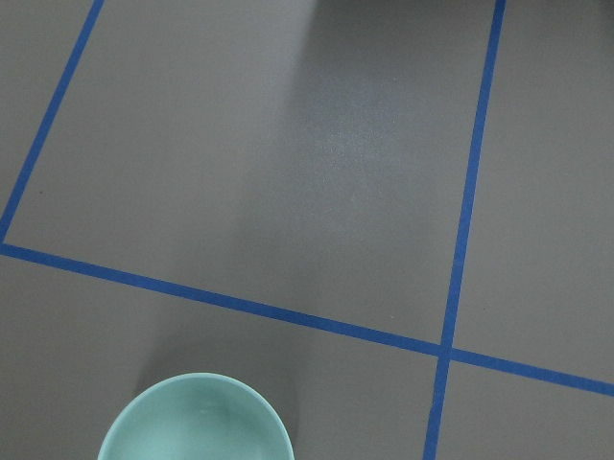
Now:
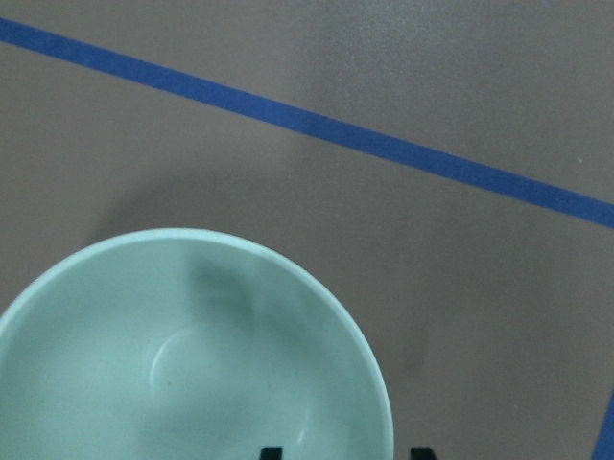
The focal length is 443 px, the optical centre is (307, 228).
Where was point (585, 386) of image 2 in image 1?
[411, 440]
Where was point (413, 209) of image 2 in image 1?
[310, 349]
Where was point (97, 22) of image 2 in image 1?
[144, 264]
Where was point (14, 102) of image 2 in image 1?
[100, 308]
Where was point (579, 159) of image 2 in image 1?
[392, 316]
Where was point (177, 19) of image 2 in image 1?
[185, 260]
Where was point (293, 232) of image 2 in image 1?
[248, 366]
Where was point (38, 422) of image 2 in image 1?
out of view
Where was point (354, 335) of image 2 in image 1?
[274, 417]
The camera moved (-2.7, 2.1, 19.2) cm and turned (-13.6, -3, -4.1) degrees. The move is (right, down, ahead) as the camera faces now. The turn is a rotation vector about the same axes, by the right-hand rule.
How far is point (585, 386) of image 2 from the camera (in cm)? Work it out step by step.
Same point in image 1: (411, 440)
Lens distortion: small
With the camera's turn undone = (411, 440) rotated by (13.6, 3, 4.1) degrees = (416, 331)
Disparity in x = 416 - 585 = -169 px
Pixels from centre = 416 - 307 = 109 px
Depth = (focal length × move right - pixels from centre × move ahead) / disparity = (443 × (-2.7) - 109 × 19.2) / (-169) = (-1196.1 - 2092.8) / (-169) = -3288.9 / (-169) = 19.5 cm
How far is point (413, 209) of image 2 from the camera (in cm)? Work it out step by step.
Same point in image 1: (310, 349)
Lens distortion: small
With the camera's turn undone = (310, 349) rotated by (13.6, 3, 4.1) degrees = (328, 242)
Disparity in x = 328 - 413 = -85 px
Pixels from centre = 328 - 307 = 21 px
Depth = (focal length × move right - pixels from centre × move ahead) / disparity = (443 × (-2.7) - 21 × 19.2) / (-85) = (-1196.1 - 403.2) / (-85) = -1599.3 / (-85) = 18.8 cm
